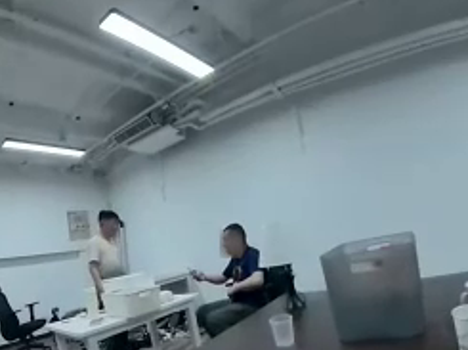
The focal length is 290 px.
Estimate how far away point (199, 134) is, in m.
4.40
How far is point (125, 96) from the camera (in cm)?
376.4
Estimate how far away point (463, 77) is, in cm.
271.5
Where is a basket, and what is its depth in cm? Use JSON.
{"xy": [371, 287], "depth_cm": 67.0}
